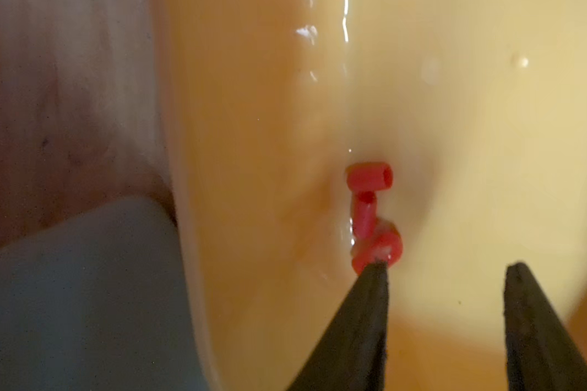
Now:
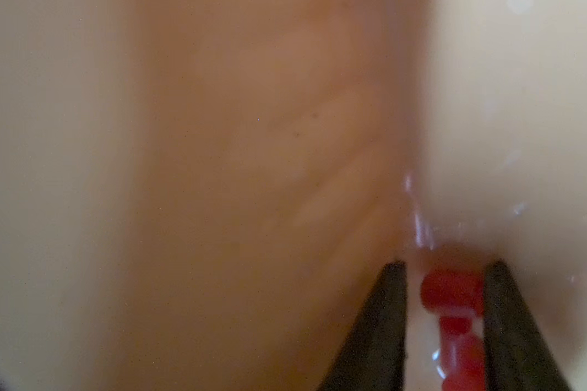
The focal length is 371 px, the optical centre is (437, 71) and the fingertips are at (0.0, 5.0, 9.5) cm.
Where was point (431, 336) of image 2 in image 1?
[348, 209]
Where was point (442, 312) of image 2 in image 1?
[357, 188]
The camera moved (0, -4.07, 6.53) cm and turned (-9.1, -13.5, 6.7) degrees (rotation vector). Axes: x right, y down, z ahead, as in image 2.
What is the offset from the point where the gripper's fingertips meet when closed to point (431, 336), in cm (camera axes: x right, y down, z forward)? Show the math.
Same point in image 1: (348, 209)
Lens distortion: small
With the camera's turn undone = (348, 209) rotated by (9.1, 13.5, -6.7) degrees = (451, 147)
Shift in y = 147 - 336 = -189 px
Pixels from centre = 147 - 71 = 76 px
Depth = (focal length * move down - pixels from centre * move ahead) / shift = (371 * (-4.07) - 76 * 6.53) / (-189) = (-1509.97 - 496.28) / (-189) = -2006.25 / (-189) = 10.6 cm
Right of the camera ≈ -0.2 cm
Down from the camera ≈ 7.1 cm
Offset = (right, down, depth) - fingertips = (-0.2, 7.1, 10.6) - (0.0, 5.0, 9.5) = (-0.2, 2.1, 1.1) cm
Between the fingers? no
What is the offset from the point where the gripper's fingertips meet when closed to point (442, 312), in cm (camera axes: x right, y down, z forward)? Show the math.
Same point in image 1: (357, 188)
Lens distortion: small
With the camera's turn undone = (357, 188) rotated by (9.1, 13.5, -6.7) degrees = (457, 127)
Shift in y = 127 - 312 = -185 px
Pixels from centre = 127 - 71 = 56 px
Depth = (focal length * move down - pixels from centre * move ahead) / shift = (371 * (-4.07) - 56 * 6.53) / (-185) = (-1509.97 - 365.68) / (-185) = -1875.65 / (-185) = 10.1 cm
Right of the camera ≈ 0.1 cm
Down from the camera ≈ 6.1 cm
Offset = (right, down, depth) - fingertips = (0.1, 6.1, 10.1) - (0.0, 5.0, 9.5) = (0.1, 1.1, 0.6) cm
Between the fingers? maybe
